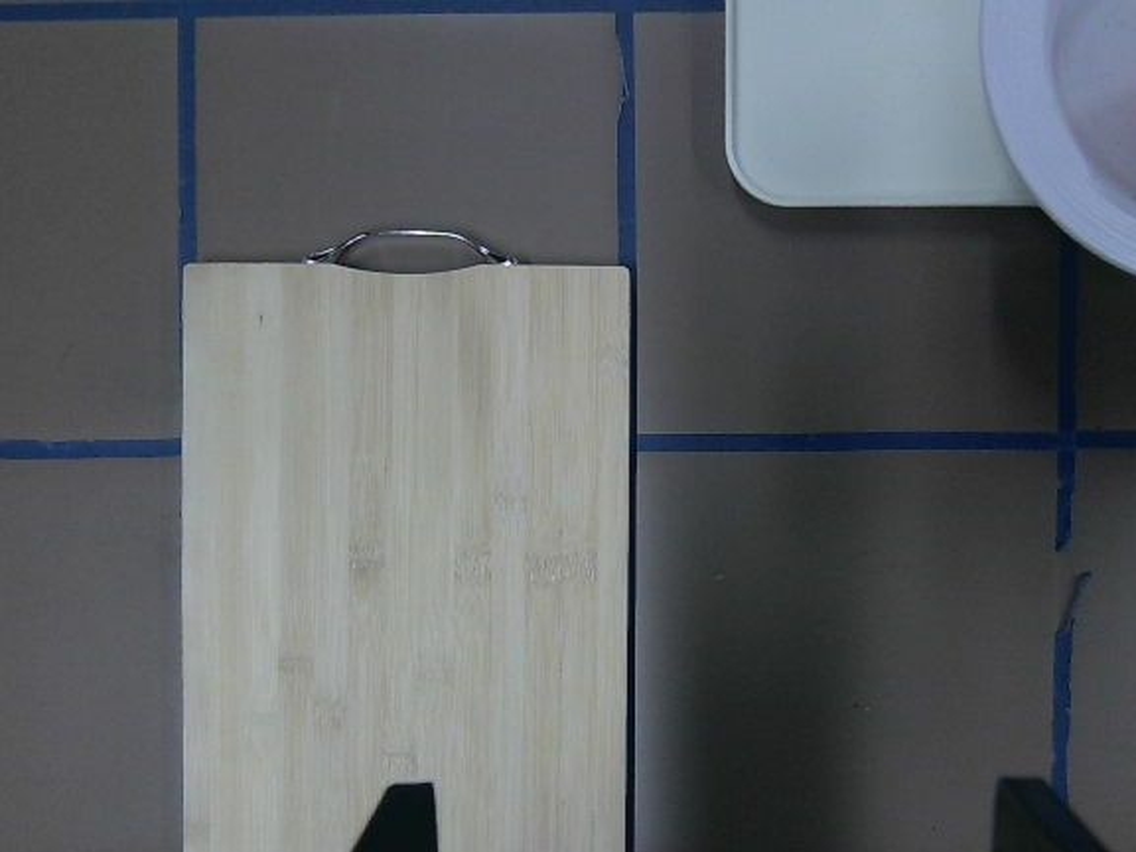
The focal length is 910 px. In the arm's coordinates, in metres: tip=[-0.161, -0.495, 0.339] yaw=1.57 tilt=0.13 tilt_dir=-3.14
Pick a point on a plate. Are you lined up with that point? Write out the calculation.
Plate: at (1067, 64)
Going straight down, the gripper lands at: (665, 591)
Offset right in the picture ~ 0.207 m
Offset up in the picture ~ 0.264 m
Picture right, in the arm's axes = (cos(yaw), sin(yaw)) = (cos(1.57), sin(1.57)) = (0.001, 1.000)
Picture up, in the arm's axes = (-sin(yaw), cos(yaw)) = (-1.000, 0.001)
Move = offset right * picture right + offset up * picture up = 0.207 * (0.001, 1.000) + 0.264 * (-1.000, 0.001) = (-0.264, 0.207) m
New position = tip + move = (-0.161, -0.495) + (-0.264, 0.207) = (-0.425, -0.288) m
Length of the move = sqrt((-0.264)**2 + 0.207**2) = 0.335 m
Lined up (within 0.02 m)? 0.335 >= 0.02, so no
